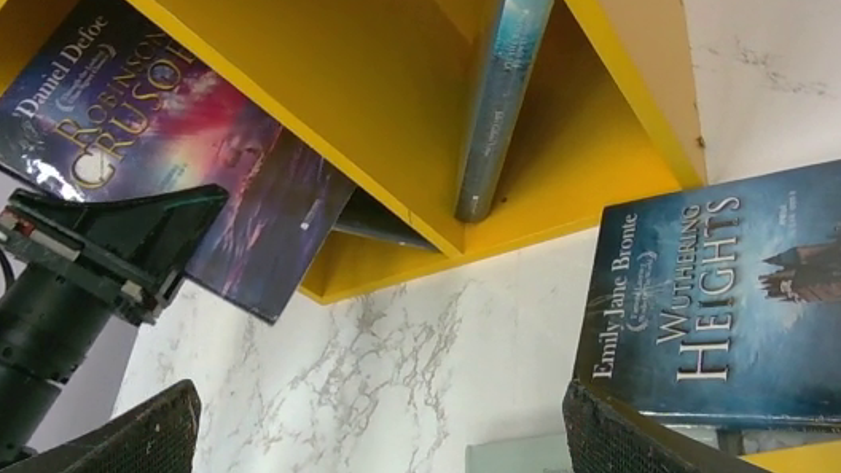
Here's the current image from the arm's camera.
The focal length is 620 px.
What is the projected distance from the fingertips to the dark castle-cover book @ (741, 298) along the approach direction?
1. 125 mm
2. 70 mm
1
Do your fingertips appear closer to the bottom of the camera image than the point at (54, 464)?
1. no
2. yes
1
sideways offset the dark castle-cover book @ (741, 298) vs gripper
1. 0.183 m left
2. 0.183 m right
2
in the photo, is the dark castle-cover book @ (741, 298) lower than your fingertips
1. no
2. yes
1
